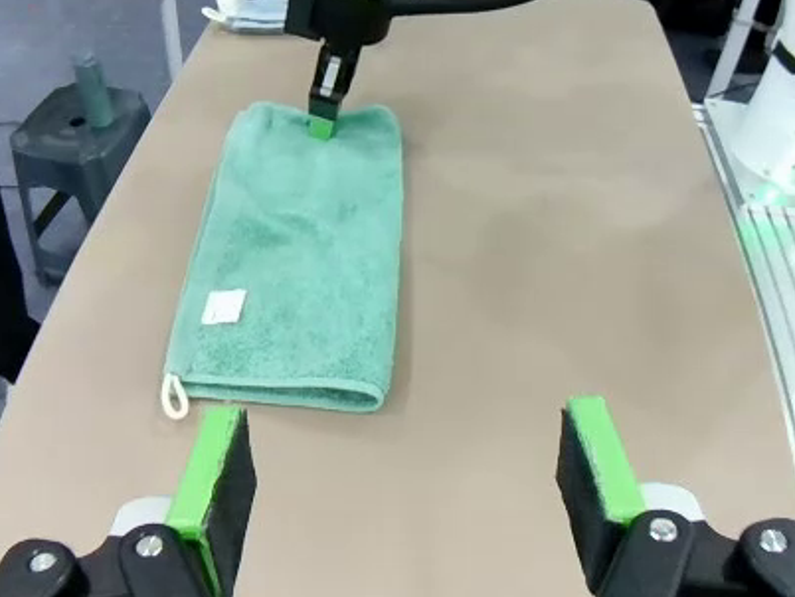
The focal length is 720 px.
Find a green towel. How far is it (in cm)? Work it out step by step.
Location: (303, 210)
Edges: (197, 243), (397, 262)
Apparent size = sqrt((397 - 197)^2 + (262 - 243)^2) = 201 px
Real size: about 16.9 cm
Distance = focal length * real size / apparent size = 720 * 16.9 / 201 = 60.5 cm
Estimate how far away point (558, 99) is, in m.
0.786
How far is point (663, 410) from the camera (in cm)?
51.2
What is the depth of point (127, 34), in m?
2.494
